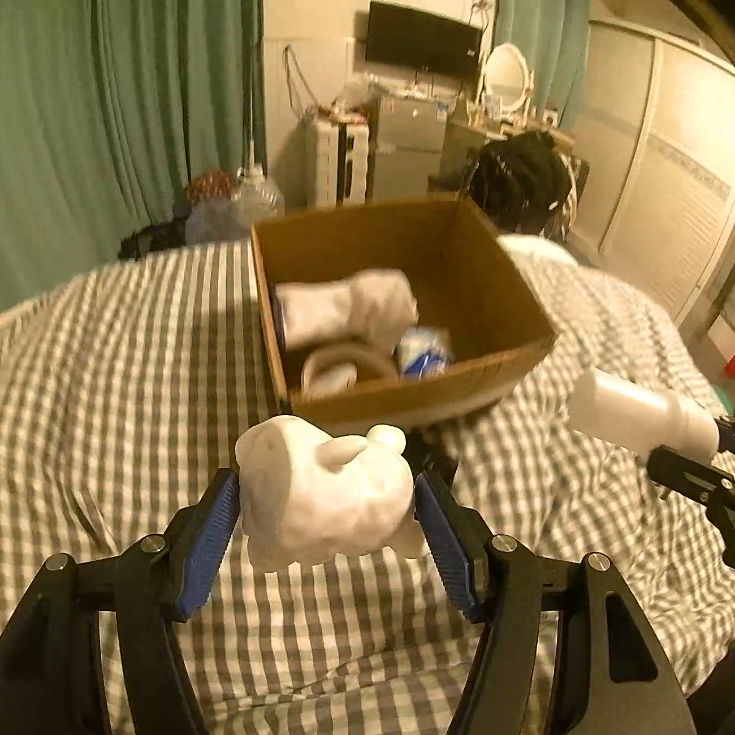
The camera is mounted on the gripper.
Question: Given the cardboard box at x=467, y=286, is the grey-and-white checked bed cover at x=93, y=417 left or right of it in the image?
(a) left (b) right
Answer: (a) left

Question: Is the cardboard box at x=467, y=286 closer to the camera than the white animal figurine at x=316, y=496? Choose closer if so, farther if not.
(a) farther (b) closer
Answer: (a) farther

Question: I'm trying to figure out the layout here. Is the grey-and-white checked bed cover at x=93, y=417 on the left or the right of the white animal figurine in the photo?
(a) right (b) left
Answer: (b) left

